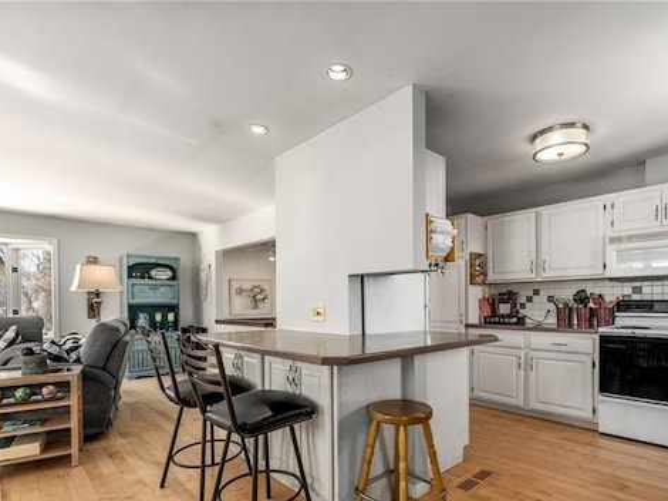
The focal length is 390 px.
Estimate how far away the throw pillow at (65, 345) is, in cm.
352.1
